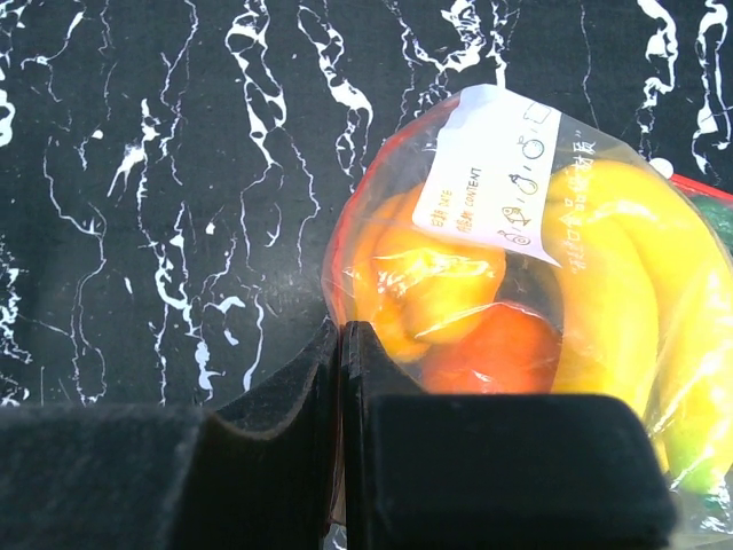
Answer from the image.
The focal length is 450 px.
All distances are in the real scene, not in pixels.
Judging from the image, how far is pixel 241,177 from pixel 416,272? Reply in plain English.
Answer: About 0.159m.
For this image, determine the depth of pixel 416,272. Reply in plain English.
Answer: Roughly 0.169m from the viewpoint.
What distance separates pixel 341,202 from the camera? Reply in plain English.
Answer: About 0.284m.
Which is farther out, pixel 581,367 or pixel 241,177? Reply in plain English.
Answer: Pixel 241,177, I'd say.
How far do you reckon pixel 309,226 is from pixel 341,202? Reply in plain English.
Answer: About 0.025m, straight-line.
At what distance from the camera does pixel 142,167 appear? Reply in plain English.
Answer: Somewhere near 0.276m.
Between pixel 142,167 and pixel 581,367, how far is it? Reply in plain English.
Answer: Looks like 0.264m.
